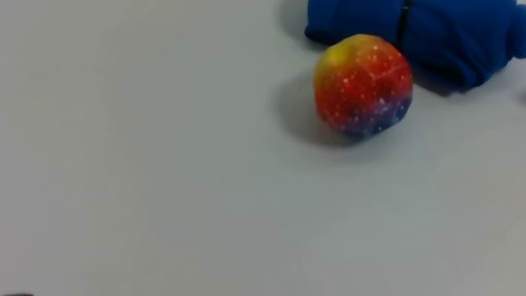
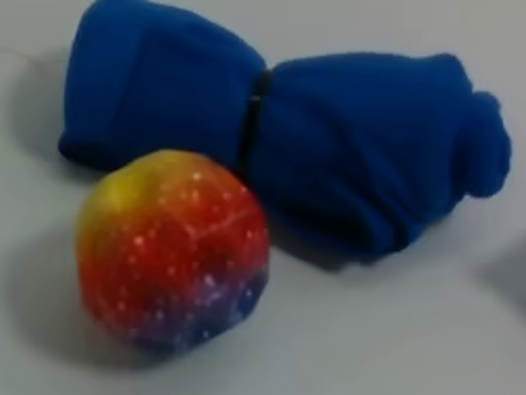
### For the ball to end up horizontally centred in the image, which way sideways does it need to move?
Right.

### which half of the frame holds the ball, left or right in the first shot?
Right.

